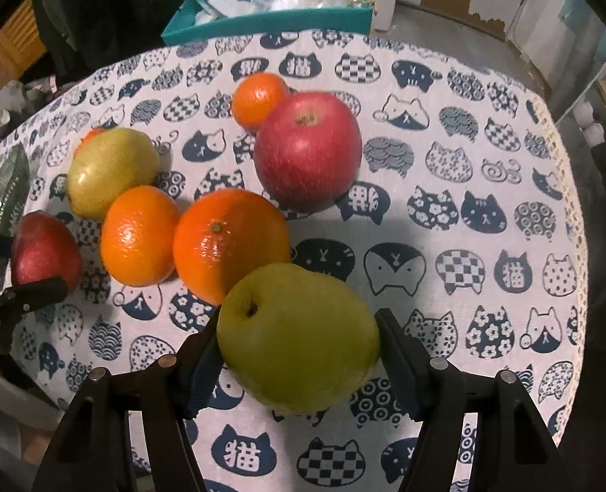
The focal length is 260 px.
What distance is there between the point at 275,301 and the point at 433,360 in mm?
59

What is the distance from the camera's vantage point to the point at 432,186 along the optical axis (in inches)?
6.82

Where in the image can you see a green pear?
(296, 338)

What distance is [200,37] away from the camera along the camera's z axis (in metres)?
0.293

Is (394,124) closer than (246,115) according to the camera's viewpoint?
No

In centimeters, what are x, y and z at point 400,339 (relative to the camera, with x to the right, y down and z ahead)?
(3.6, 3.5, 8.6)

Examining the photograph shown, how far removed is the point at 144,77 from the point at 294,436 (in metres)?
0.376

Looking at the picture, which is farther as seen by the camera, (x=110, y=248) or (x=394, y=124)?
(x=394, y=124)

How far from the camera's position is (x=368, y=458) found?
115 mm

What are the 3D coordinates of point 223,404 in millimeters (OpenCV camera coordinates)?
(-49, 98, 131)

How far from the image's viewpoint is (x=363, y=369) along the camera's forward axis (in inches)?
3.47

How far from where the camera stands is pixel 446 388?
0.195 ft

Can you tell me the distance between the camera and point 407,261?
16.1 centimetres

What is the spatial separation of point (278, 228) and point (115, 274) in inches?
4.11

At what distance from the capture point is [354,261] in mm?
165

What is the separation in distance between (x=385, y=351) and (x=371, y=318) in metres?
0.015

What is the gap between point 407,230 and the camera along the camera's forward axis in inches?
6.57
